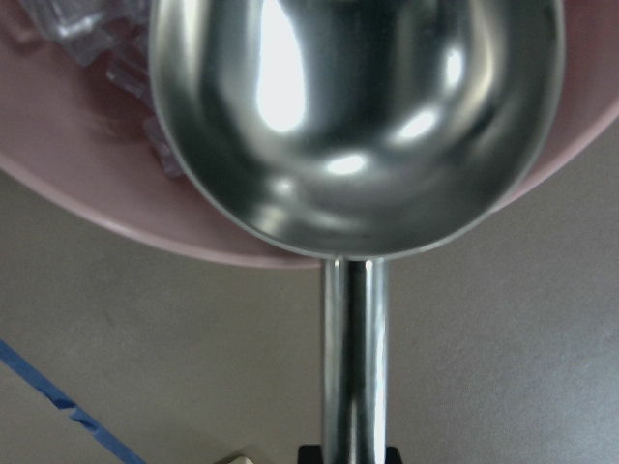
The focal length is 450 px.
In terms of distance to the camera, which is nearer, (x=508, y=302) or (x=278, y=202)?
(x=278, y=202)

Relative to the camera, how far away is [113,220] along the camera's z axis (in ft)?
0.392

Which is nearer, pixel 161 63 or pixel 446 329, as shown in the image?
pixel 161 63

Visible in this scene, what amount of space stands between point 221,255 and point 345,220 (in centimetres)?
3.6

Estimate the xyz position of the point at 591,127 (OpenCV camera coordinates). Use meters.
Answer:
(0.074, -0.027, 0.118)

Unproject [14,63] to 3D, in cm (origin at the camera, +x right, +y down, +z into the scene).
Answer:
(-8.2, -4.6, 12.3)

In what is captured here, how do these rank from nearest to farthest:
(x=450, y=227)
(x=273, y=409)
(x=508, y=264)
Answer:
1. (x=450, y=227)
2. (x=508, y=264)
3. (x=273, y=409)

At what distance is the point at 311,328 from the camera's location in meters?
0.247

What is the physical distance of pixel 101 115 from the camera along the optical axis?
0.138 meters

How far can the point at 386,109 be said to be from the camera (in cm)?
12.7

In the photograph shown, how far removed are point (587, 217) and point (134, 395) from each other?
10.48 inches

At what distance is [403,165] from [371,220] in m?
0.019

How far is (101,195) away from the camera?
12.2 centimetres

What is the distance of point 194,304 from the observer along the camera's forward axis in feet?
0.769

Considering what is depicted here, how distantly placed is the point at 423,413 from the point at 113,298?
0.640ft

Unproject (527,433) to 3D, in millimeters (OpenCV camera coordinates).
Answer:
(143, 134, 295)

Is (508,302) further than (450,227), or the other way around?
(508,302)

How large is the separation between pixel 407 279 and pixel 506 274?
0.055 meters

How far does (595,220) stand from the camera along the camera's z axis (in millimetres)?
236

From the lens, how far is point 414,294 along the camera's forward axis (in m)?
0.244

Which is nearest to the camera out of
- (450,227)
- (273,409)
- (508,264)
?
(450,227)

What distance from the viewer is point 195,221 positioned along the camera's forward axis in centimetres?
13.1

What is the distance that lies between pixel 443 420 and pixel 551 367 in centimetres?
7.4
